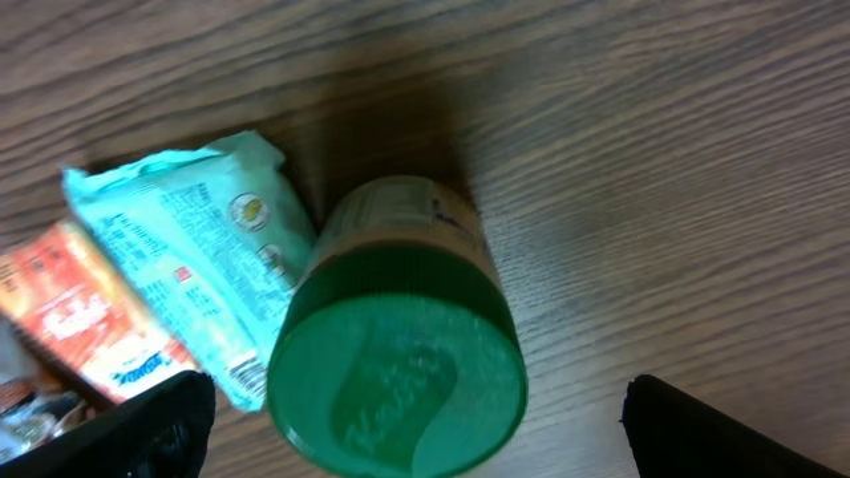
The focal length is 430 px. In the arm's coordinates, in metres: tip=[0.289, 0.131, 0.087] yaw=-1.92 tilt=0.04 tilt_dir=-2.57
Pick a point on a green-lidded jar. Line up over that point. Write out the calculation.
Green-lidded jar: pixel (396, 383)
Where the gripper would land: (419, 367)
Offset right in the picture ~ -0.006 m
Offset up in the picture ~ -0.005 m
Picture right, in the arm's axes = (cos(yaw), sin(yaw)) = (cos(-1.92), sin(-1.92)) = (-0.342, -0.940)
Picture up, in the arm's axes = (-sin(yaw), cos(yaw)) = (0.940, -0.342)
Move = offset right * picture right + offset up * picture up = -0.006 * (-0.342, -0.940) + (-0.005) * (0.940, -0.342) = (-0.003, 0.007) m
Goal = tip + move = (0.289, 0.131) + (-0.003, 0.007) = (0.286, 0.138) m
Distance to move = sqrt((-0.003)**2 + 0.007**2) = 0.008 m
Lined up before moving (within 0.02 m)? 0.008 < 0.02, so yes
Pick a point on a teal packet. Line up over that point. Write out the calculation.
Teal packet: pixel (183, 250)
Where the gripper would land: (419, 367)
Offset right in the picture ~ -0.082 m
Offset up in the picture ~ 0.002 m
Picture right, in the arm's axes = (cos(yaw), sin(yaw)) = (cos(-1.92), sin(-1.92)) = (-0.342, -0.940)
Picture up, in the arm's axes = (-sin(yaw), cos(yaw)) = (0.940, -0.342)
Move = offset right * picture right + offset up * picture up = -0.082 * (-0.342, -0.940) + 0.002 * (0.940, -0.342) = (0.030, 0.076) m
Goal = tip + move = (0.289, 0.131) + (0.030, 0.076) = (0.319, 0.207) m
Distance to move = sqrt(0.030**2 + 0.076**2) = 0.082 m
Lined up before moving (within 0.02 m)? 0.082 >= 0.02, so no
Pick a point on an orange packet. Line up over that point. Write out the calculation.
Orange packet: pixel (64, 316)
Where the gripper would land: (419, 367)
Offset right in the picture ~ -0.134 m
Offset up in the picture ~ -0.026 m, after correcting for the viewing angle (in raw pixels, the point is above the landing spot)
Picture right, in the arm's axes = (cos(yaw), sin(yaw)) = (cos(-1.92), sin(-1.92)) = (-0.342, -0.940)
Picture up, in the arm's axes = (-sin(yaw), cos(yaw)) = (0.940, -0.342)
Move = offset right * picture right + offset up * picture up = -0.134 * (-0.342, -0.940) + (-0.026) * (0.940, -0.342) = (0.021, 0.135) m
Goal = tip + move = (0.289, 0.131) + (0.021, 0.135) = (0.310, 0.266) m
Distance to move = sqrt(0.021**2 + 0.135**2) = 0.137 m
Lined up before moving (within 0.02 m)? 0.137 >= 0.02, so no
